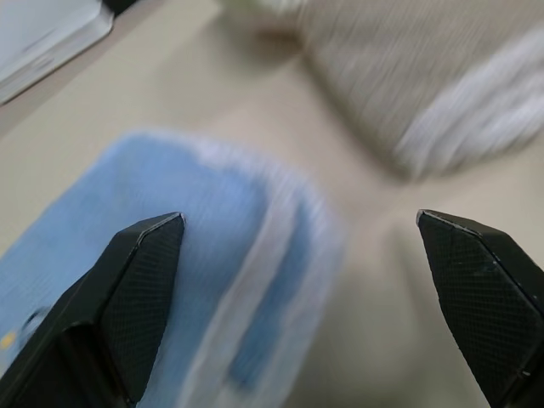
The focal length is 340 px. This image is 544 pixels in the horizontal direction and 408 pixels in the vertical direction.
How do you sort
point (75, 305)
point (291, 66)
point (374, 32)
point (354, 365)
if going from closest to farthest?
point (75, 305) → point (354, 365) → point (374, 32) → point (291, 66)

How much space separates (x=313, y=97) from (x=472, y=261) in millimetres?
121

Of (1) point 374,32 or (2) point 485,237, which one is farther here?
(1) point 374,32

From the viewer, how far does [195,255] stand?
0.333 feet

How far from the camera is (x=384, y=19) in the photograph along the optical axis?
0.129 metres

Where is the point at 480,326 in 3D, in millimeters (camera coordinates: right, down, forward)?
(45, 26, 71)

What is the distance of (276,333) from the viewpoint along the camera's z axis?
9.7 cm

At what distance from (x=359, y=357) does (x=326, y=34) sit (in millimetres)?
135

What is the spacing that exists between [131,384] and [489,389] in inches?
2.82

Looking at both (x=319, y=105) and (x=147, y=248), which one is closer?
(x=147, y=248)

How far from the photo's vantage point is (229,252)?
0.338 ft

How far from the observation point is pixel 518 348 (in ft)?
0.198

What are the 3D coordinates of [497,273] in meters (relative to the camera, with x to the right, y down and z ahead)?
(0.045, 0.014, 0.066)

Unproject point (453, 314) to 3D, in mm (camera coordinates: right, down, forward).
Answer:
(45, 27, 82)

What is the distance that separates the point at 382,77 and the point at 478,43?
0.103 feet

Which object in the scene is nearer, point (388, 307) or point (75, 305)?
point (75, 305)

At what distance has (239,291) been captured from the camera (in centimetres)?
10.0

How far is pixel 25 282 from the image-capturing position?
124 mm

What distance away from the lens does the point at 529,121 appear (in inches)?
4.66

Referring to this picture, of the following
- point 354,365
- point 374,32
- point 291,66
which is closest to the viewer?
point 354,365

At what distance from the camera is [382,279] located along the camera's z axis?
0.106m

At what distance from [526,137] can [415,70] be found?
4.5cm

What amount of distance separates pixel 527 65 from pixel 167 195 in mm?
126
